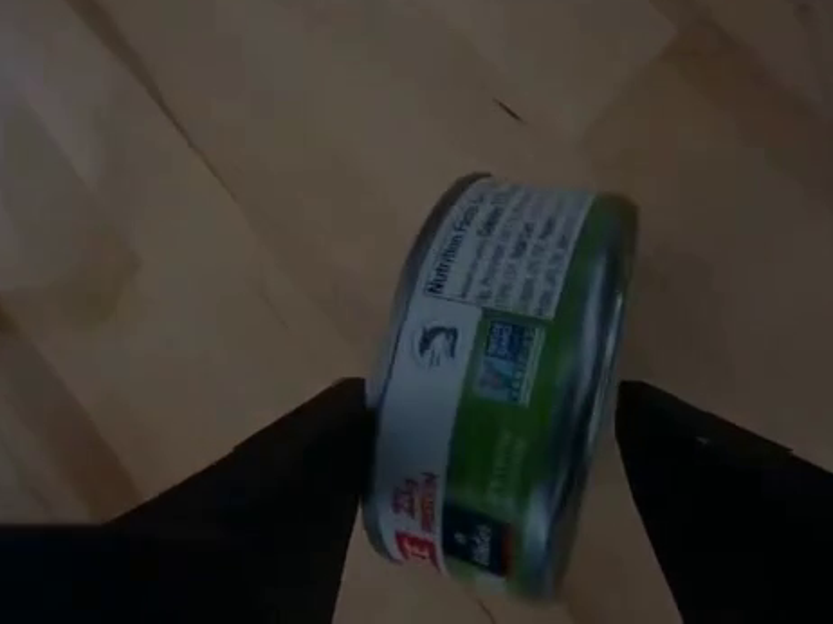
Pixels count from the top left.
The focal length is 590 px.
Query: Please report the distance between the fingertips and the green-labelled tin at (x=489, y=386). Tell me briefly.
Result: 26 mm from the fingertips.
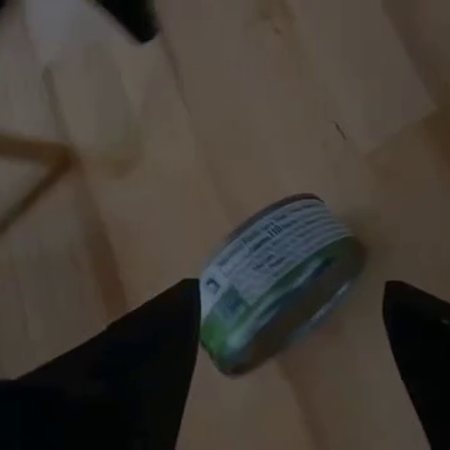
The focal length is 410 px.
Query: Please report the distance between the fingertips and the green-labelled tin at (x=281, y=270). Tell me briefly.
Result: 32 mm from the fingertips.
